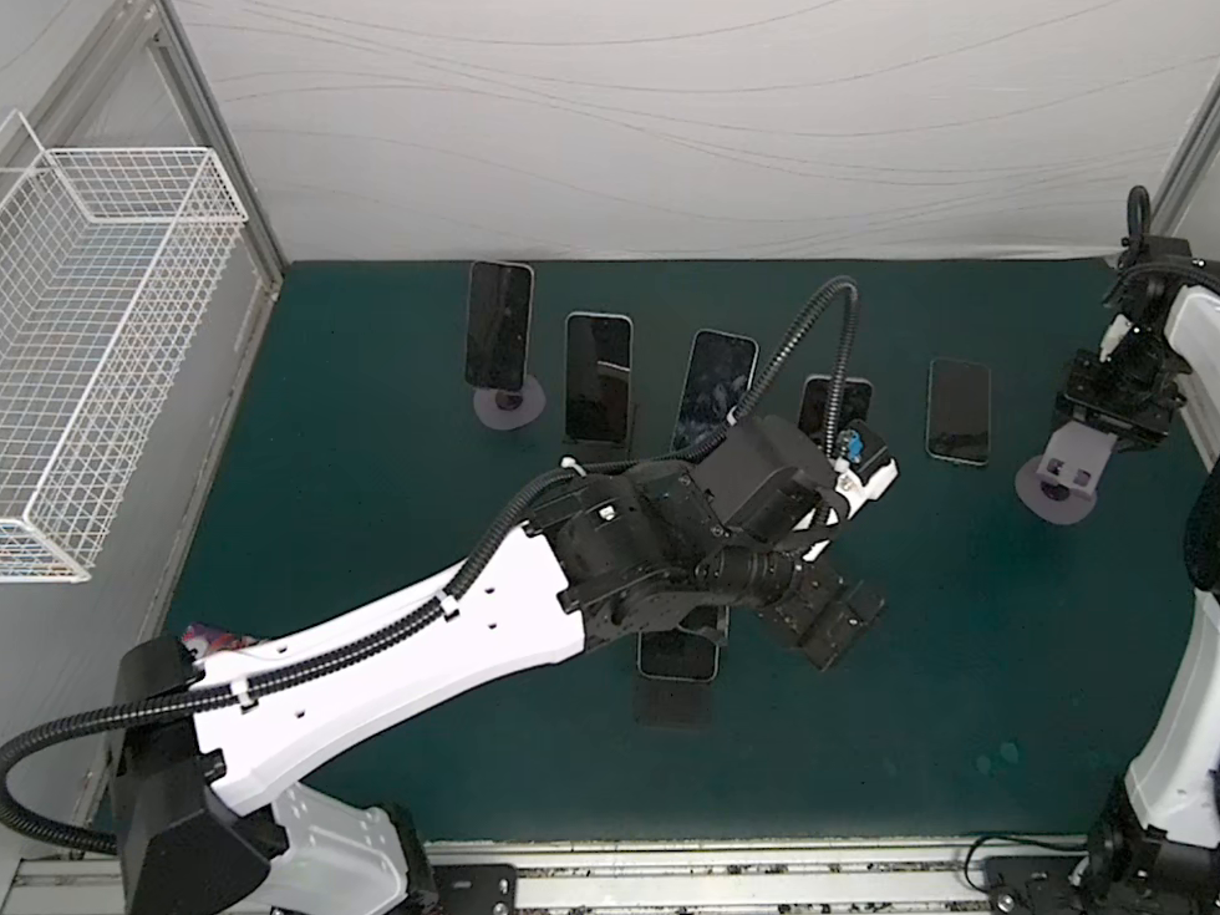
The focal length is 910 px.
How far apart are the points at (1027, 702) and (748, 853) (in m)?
0.305
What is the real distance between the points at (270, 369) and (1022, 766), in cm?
94.8
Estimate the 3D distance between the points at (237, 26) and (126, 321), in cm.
48.4
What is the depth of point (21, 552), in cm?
57.1
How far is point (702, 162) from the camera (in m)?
1.132
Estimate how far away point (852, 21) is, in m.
0.990
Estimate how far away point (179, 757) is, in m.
0.453
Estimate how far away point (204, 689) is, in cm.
42.0
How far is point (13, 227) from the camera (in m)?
0.734
